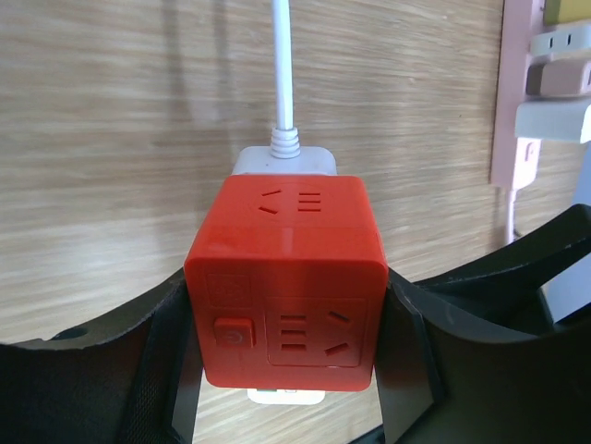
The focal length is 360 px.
Of the two, the point at <482, 246> and the point at <488, 28>, the one nearest the camera is the point at <488, 28>.
For the point at <276, 266> versus the point at <458, 187>, closer to the camera is the point at <276, 266>.
In the real scene, the point at <458, 187> and the point at <482, 246> are separated by 4 inches, point to point.
The distance between the lens and the point at <396, 96> is 11 inches.
The image puts the point at <483, 106> at a depth of 14 inches.
Along the camera's viewing axis, the point at <233, 217> is 5 inches out.
The point at <276, 266> and the point at <488, 28> are 13 inches apart.
